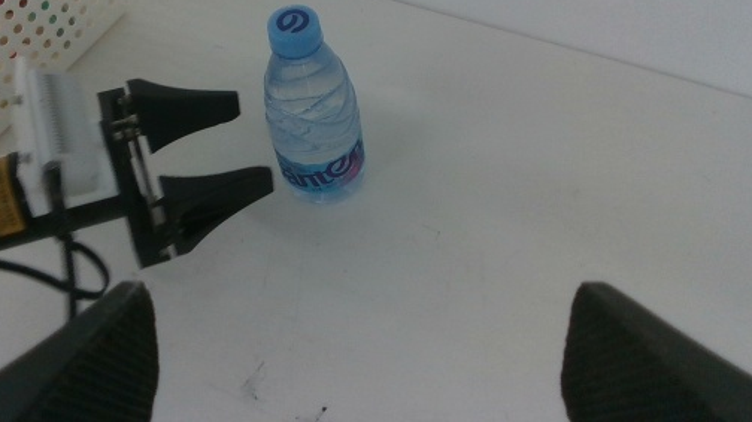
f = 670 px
Judging by the image, how wide do you think the bottle at x=312, y=109 is, in meters? Digits only.
0.06
How far into the scene is the bottle at x=312, y=109, counting from the camera, in meters? Digits only.
0.43
